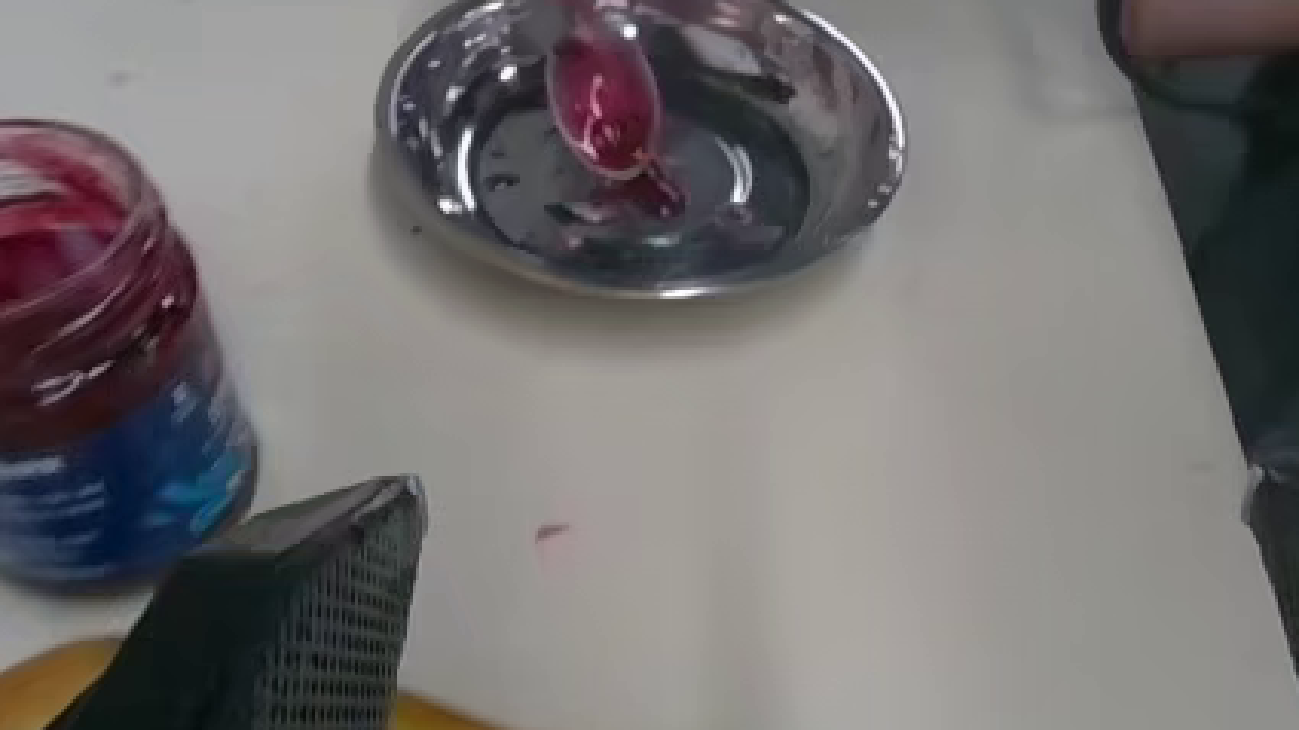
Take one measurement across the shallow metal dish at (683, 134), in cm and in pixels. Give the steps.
True span ≈ 14.0 cm
Opposite edges: (380, 134), (903, 134)
Span in pixels = 903 - 380 = 523 px
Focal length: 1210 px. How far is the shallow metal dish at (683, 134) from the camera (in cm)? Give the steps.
Distance from the camera = focal length * true span / span in pixels = 1210 * 14.0 / 523 = 32.4 cm
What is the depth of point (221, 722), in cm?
6.3
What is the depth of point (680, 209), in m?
0.331
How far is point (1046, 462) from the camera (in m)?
0.289
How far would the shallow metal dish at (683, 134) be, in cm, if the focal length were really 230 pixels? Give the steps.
Distance from the camera = focal length * true span / span in pixels = 230 * 14.0 / 523 = 6.2 cm
